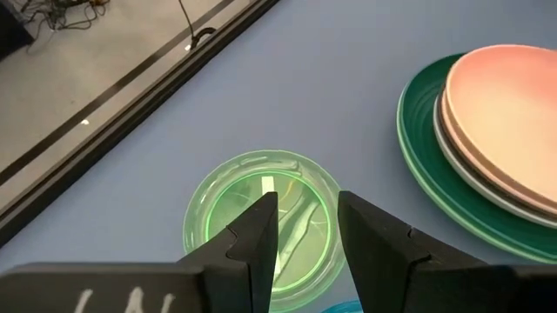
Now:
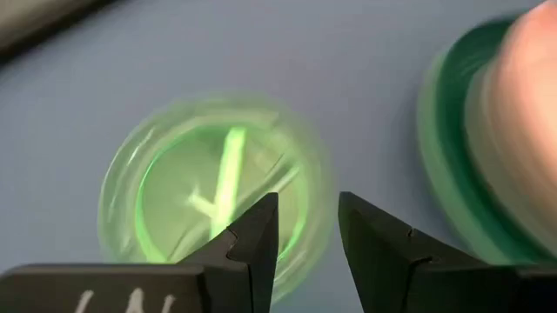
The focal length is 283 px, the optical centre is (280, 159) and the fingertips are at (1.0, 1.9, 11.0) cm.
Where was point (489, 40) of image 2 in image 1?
[437, 74]
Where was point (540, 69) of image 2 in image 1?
[473, 94]
